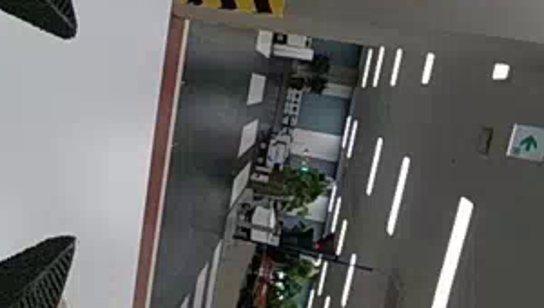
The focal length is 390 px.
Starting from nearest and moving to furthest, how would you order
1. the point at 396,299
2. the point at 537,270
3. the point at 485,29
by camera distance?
the point at 485,29, the point at 537,270, the point at 396,299

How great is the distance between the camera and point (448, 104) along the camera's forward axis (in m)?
5.040

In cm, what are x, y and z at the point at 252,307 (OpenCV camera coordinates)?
(-52.1, 394.8, 1029.4)

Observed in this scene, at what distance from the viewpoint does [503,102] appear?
367.3 cm

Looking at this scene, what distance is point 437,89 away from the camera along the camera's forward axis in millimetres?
5552

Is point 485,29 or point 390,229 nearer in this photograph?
point 485,29

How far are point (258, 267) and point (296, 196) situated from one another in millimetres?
3578

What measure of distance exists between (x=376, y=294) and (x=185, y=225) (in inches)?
151.30

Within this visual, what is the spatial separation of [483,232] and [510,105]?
3.643 feet

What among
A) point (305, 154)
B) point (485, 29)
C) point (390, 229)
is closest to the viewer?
point (485, 29)

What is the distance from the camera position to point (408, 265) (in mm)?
5368

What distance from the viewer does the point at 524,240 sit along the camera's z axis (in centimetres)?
299.2

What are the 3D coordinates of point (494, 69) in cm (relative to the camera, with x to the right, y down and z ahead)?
(209.4, -80.7, 390.1)

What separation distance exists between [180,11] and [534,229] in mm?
2810

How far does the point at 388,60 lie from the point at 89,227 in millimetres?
9673

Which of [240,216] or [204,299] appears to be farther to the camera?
[240,216]

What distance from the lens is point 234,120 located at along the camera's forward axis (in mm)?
5827

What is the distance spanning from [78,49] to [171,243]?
3.686 m

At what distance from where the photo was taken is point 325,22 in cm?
208.2

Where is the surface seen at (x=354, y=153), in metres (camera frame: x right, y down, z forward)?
(2.387, -0.040, 11.890)

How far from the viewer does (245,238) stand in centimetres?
705.8

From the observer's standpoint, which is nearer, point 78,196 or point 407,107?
point 78,196

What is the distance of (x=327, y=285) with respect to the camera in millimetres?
10877
